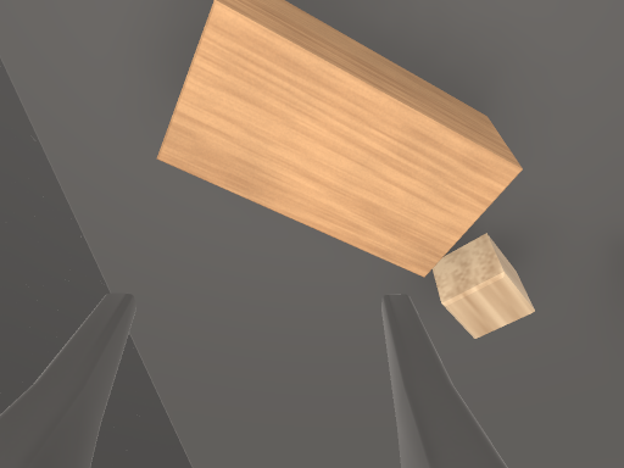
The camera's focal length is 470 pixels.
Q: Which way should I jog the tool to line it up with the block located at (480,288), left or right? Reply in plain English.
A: Going by the photo, right.
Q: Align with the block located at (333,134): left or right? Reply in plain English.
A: Easy: right.
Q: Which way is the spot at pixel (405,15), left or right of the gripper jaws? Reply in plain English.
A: It's right for the spot at pixel (405,15).
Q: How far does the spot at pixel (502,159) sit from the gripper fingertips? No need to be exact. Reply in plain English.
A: About 10 centimetres from the spot at pixel (502,159).
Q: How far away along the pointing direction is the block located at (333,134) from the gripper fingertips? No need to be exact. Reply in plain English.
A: It's 7 centimetres.
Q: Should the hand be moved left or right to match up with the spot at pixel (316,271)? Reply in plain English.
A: Looks like right.
